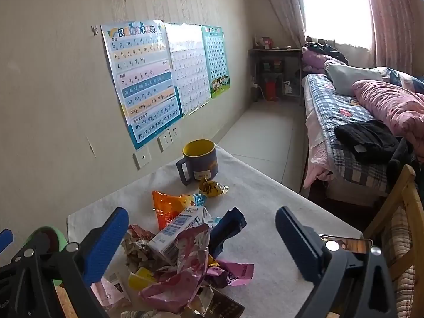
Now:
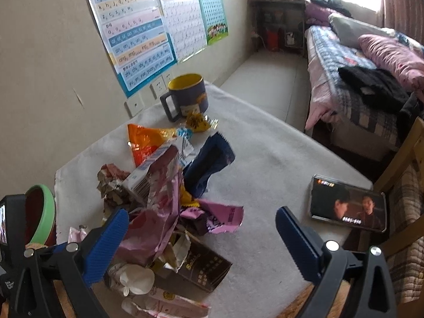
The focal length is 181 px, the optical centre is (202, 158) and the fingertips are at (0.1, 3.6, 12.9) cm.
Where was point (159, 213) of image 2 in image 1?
[193, 274]
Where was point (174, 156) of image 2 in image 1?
[204, 230]
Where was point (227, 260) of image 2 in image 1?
[242, 305]
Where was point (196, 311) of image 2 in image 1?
out of view
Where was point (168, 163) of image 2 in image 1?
[196, 234]
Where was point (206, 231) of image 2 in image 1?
[226, 284]
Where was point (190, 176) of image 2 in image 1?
[212, 242]
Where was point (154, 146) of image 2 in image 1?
[175, 212]
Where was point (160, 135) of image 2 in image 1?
[181, 202]
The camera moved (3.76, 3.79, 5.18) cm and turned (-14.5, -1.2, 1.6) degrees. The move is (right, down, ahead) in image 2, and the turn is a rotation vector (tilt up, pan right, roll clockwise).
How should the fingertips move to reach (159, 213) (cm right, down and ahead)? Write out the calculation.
Match in image 1: (193, 274)
Lens distortion: significant, but it mostly cancels in the depth
Without the rotation = (193, 274) rotated by (14.5, 1.2, -1.6) degrees = (200, 217)
Disparity in x = 200 − 159 = 41 px
Pixels from centre = 200 − 202 = -2 px
Depth = (focal length × move right − pixels from centre × move ahead) ÷ disparity = (181 × 3.76 − (-2) × 5.18) ÷ 41 = (680.56 − (-10.36)) ÷ 41 = 690.92 ÷ 41 = 16.9 cm
Right of the camera ≈ -4.2 cm
Down from the camera ≈ 5.4 cm
Offset = (right, down, depth) − fingertips = (-4.2, 5.4, 16.9) − (0.1, 3.6, 12.9) = (-4.3, 1.8, 4.0) cm
Would the fingertips close on that exact spot? no
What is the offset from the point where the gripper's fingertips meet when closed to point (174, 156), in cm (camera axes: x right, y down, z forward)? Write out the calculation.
Match in image 1: (204, 230)
Lens distortion: small
Without the rotation = (204, 230) rotated by (14.5, 1.2, -1.6) degrees = (209, 181)
Disparity in x = 209 − 174 = 35 px
Pixels from centre = 209 − 202 = 7 px
Depth = (focal length × move right − pixels from centre × move ahead) ÷ disparity = (181 × 3.76 − 7 × 5.18) ÷ 35 = (680.56 − 36.26) ÷ 35 = 644.3 ÷ 35 = 18.4 cm
Right of the camera = (x − centre x) × depth ÷ focal length = (174 − 202) × 18.4 ÷ 181 = -2.8 cm
Down from the camera = (y − centre y) × depth ÷ focal length = (156 − 158) × 18.4 ÷ 181 = -0.2 cm
Offset = (right, down, depth) − fingertips = (-2.8, -0.2, 18.4) − (0.1, 3.6, 12.9) = (-2.9, -3.8, 5.5) cm
Would the fingertips close on that exact spot? no
